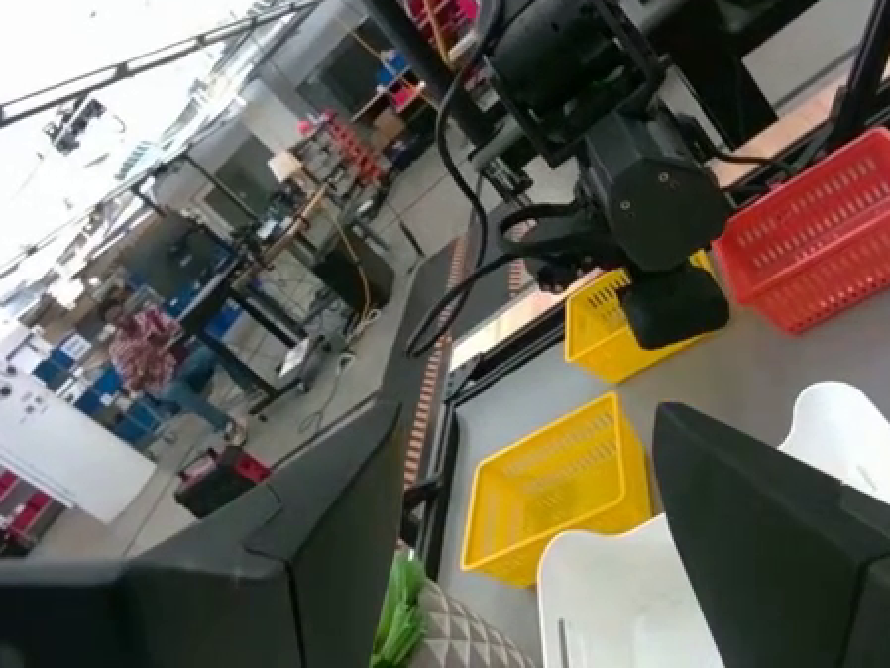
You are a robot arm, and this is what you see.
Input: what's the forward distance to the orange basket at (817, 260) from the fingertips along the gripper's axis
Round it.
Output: About 35 cm
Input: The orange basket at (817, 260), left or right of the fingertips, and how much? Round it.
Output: Right by 23 cm
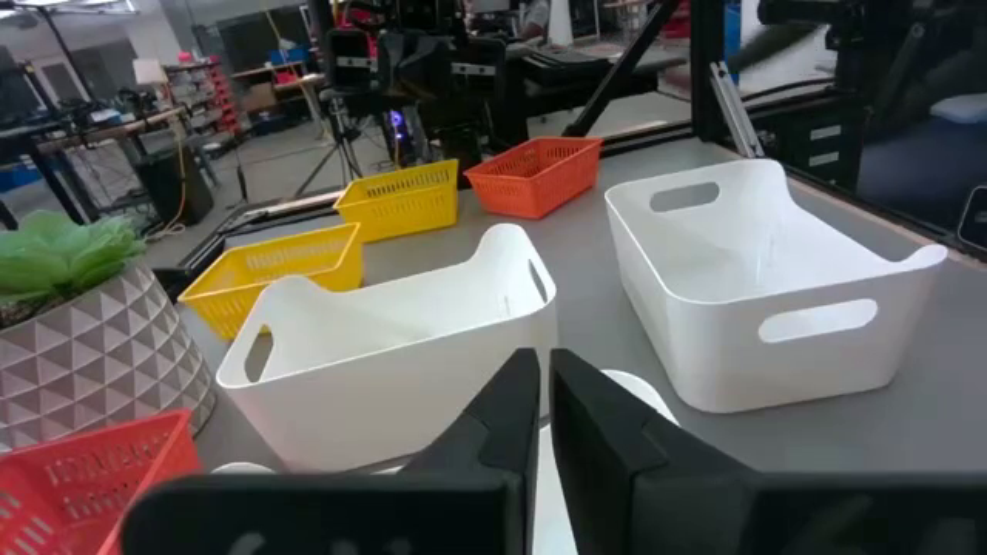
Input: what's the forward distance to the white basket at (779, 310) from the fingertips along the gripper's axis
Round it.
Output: About 14 cm
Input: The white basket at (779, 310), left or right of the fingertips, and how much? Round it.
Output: Right by 13 cm
